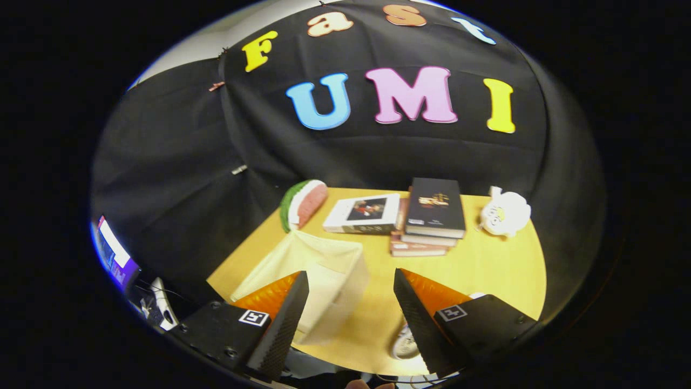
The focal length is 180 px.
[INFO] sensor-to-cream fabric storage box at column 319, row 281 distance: 45.2 centimeters
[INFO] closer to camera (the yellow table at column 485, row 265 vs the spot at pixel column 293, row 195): The yellow table at column 485, row 265
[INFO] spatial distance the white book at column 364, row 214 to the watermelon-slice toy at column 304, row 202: 25.0 centimeters
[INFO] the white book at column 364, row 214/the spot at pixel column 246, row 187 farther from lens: The spot at pixel column 246, row 187
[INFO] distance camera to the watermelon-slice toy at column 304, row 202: 68.5 centimeters
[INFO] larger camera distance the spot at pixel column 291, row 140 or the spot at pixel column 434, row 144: The spot at pixel column 291, row 140
